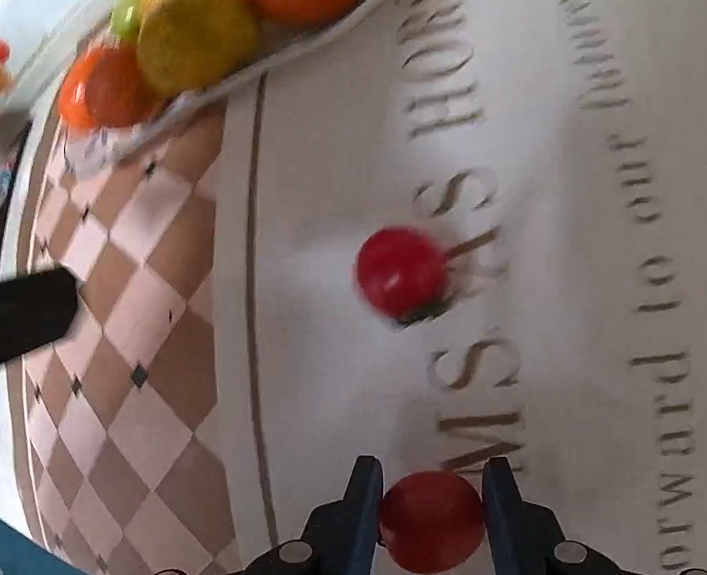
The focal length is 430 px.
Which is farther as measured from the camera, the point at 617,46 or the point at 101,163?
the point at 101,163

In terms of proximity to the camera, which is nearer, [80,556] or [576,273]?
[576,273]

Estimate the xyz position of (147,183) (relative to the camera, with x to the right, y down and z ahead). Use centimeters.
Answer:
(-12.6, -6.6, 23.9)

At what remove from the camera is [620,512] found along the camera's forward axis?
0.336 ft

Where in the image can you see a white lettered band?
(575, 233)

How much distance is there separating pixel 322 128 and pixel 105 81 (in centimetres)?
13.5

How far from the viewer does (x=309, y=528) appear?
0.270ft

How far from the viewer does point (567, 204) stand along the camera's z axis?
0.13 meters

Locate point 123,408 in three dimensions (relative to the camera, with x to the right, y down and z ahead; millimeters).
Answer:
(-133, 61, 215)

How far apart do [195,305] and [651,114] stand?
20.7cm

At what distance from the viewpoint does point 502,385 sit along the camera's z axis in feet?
0.42

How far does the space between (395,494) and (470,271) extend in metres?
0.07

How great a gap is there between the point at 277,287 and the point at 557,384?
0.11 metres

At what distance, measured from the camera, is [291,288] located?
0.17m

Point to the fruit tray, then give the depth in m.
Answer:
(322, 43), 0.185 m

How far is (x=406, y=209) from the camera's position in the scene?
156mm

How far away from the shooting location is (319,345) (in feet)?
0.53

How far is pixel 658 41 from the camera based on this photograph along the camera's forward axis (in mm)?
123

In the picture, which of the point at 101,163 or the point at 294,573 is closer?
the point at 294,573

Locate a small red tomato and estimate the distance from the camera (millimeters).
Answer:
[432, 532], 99 millimeters
